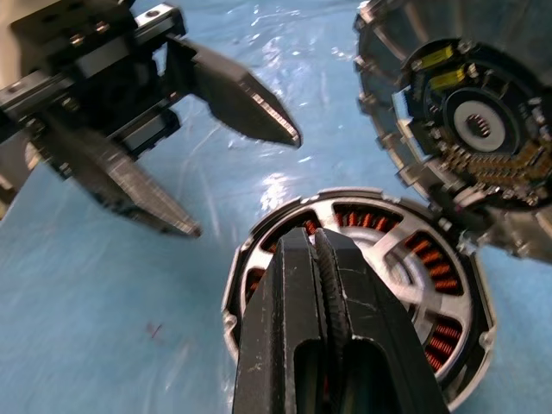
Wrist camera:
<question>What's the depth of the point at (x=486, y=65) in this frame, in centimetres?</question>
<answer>8.2 centimetres</answer>
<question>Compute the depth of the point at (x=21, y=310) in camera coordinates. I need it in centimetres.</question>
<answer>18.4 centimetres</answer>
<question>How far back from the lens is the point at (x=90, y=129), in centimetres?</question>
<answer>12.5 centimetres</answer>
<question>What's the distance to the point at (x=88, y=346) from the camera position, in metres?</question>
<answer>0.164 metres</answer>
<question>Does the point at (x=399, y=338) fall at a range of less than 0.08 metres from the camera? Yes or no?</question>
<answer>yes</answer>
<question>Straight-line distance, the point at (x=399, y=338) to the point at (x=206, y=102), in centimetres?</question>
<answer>12.4 centimetres</answer>
